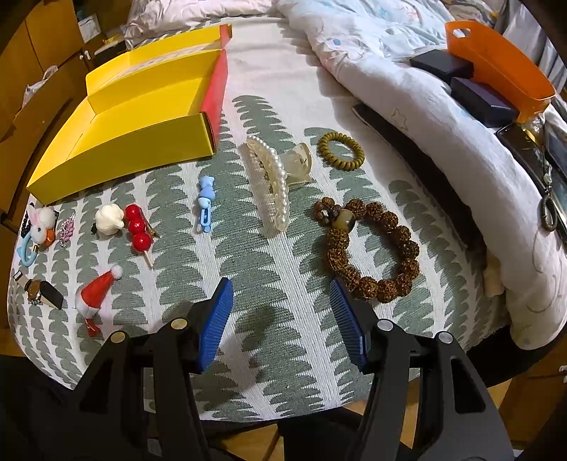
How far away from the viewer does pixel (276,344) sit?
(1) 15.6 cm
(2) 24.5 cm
(1) 15.6 cm
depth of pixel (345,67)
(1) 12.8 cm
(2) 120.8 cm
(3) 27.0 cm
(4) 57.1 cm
(3) 27.0 cm
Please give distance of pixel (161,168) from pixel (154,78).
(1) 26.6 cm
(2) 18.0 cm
(1) 26.6 cm
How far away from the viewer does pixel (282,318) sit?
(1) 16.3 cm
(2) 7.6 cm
(1) 16.3 cm
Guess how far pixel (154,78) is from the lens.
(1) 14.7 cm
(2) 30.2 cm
(2) 30.2 cm
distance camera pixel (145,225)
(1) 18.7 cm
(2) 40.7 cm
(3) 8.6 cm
(1) 18.7 cm
